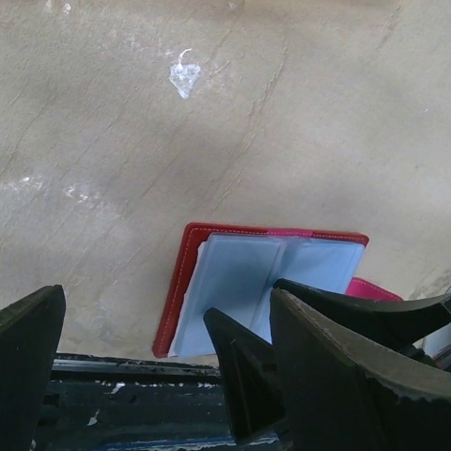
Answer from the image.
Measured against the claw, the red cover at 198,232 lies right.
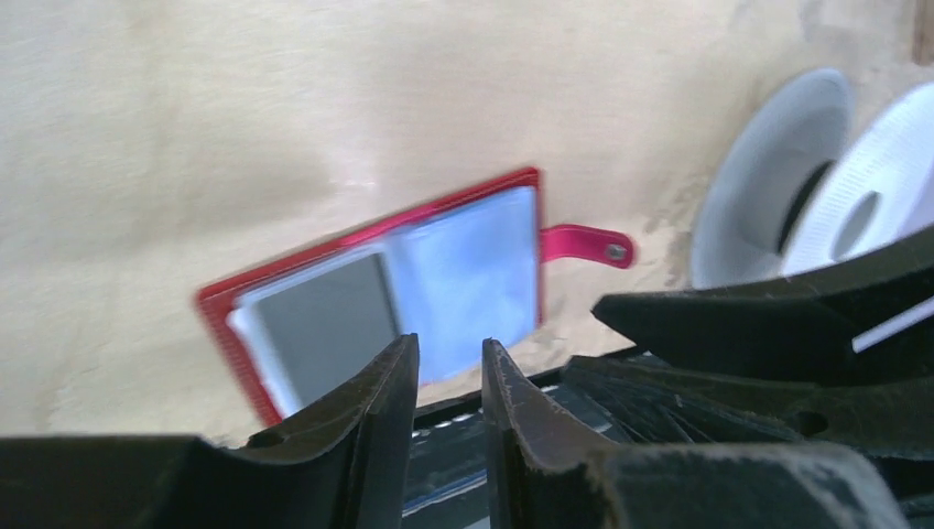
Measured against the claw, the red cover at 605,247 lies right.
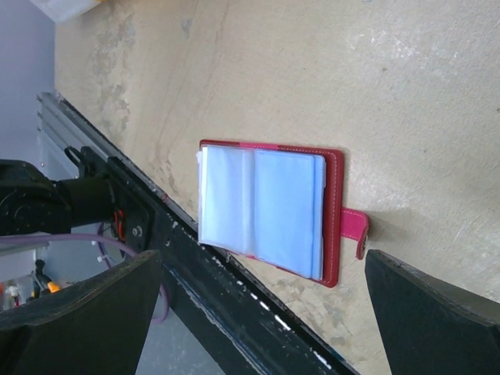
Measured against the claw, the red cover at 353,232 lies right.
